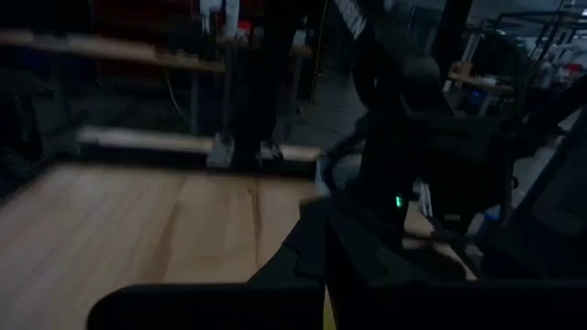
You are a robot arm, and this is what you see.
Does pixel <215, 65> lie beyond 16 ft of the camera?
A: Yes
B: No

B

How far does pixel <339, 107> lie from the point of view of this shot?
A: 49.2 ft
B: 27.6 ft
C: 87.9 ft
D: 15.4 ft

D

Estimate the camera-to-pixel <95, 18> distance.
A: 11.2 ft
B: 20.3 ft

A

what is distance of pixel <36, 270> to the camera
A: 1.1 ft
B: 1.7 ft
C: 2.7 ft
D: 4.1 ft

A

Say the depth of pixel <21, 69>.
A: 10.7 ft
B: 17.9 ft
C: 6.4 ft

A

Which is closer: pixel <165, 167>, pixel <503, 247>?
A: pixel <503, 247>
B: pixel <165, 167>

B

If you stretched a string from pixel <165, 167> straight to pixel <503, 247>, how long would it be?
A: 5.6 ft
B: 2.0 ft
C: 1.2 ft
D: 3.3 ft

D

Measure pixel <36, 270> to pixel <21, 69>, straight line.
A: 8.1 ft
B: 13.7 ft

B

